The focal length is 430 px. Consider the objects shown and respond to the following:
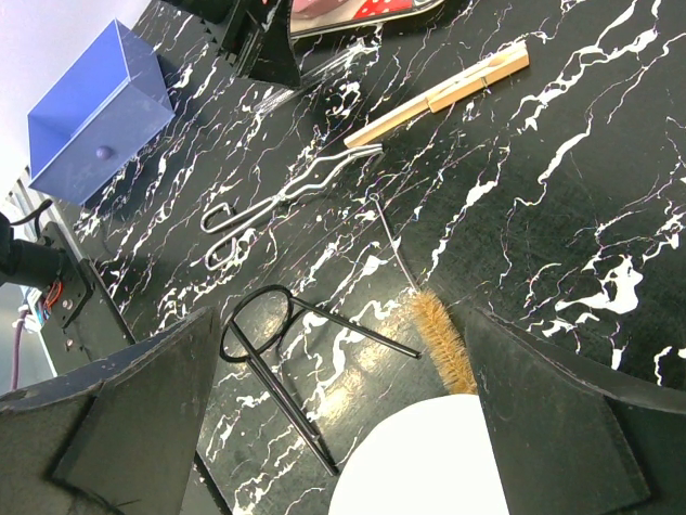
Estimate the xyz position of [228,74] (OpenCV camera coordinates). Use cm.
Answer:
(-15.3, -24.5, 56.8)

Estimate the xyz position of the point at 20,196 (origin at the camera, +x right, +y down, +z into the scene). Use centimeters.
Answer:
(-59.7, -11.2, 78.3)

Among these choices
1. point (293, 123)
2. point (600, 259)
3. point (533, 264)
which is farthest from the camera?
point (293, 123)

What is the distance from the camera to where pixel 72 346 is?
56.6cm

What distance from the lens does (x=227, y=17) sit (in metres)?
0.385

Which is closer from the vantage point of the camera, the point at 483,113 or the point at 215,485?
the point at 483,113

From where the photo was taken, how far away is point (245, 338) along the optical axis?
42.1 centimetres

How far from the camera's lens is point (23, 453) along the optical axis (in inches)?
2.31

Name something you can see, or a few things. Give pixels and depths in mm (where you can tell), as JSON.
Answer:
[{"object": "bent metal wire tong", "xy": [283, 198]}, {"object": "round white plate", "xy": [418, 459], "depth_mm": 284}]

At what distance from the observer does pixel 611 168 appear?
0.994ft

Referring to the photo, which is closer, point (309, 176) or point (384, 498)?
point (384, 498)

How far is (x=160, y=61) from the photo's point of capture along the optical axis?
0.668 meters

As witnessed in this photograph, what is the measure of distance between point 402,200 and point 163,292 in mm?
313

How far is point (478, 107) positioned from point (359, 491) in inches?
12.70

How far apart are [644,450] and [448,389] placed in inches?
10.07

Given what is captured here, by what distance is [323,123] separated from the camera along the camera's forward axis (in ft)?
1.498

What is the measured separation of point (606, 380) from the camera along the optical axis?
81 millimetres

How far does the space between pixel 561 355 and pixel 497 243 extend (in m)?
0.245
